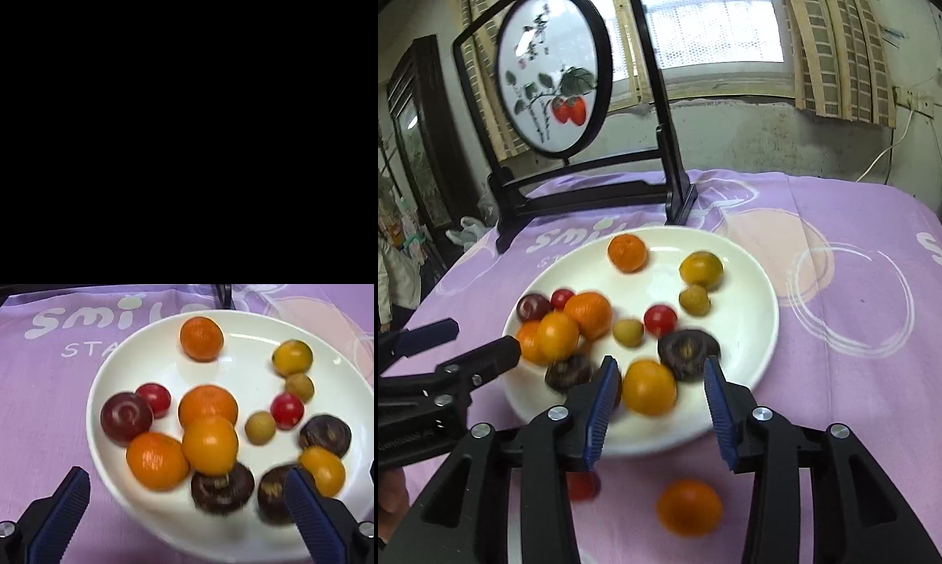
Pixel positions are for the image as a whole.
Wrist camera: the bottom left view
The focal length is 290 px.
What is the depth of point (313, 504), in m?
0.089
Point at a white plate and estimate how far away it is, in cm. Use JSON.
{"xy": [346, 378], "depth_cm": 26.3}
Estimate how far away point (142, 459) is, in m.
0.180
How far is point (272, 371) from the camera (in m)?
0.288
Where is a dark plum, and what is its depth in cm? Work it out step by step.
Position in the image: (126, 416)
Endpoints: (103, 432), (147, 401)
Size in the image = sqrt((147 - 103)^2 + (432 - 401)^2) = 54 px
Real size: about 3.8 cm
Depth = focal length * real size / size in the image = 290 * 3.8 / 54 = 20.4 cm
